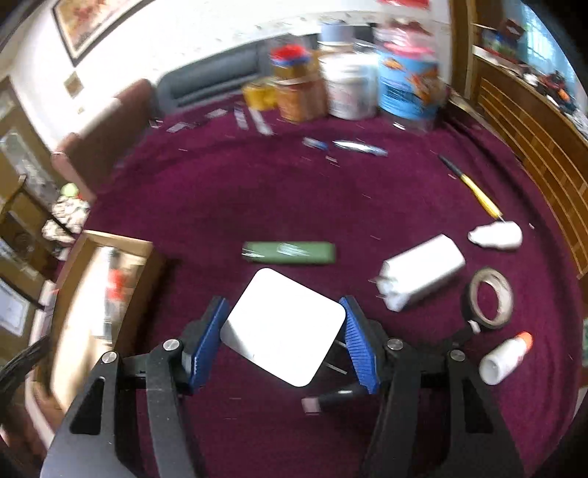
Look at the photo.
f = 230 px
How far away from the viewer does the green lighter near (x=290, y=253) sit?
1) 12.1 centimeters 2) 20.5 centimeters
2) 20.5 centimeters
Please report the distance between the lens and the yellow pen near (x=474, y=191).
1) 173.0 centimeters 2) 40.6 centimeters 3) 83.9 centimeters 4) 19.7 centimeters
4) 19.7 centimeters
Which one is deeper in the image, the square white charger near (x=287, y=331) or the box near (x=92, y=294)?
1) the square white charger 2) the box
2) the box
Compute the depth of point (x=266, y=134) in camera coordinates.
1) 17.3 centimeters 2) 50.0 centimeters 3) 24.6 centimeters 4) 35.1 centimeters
4) 35.1 centimeters
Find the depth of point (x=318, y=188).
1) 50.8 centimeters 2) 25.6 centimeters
2) 25.6 centimeters
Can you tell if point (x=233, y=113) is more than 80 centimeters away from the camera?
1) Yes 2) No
2) No
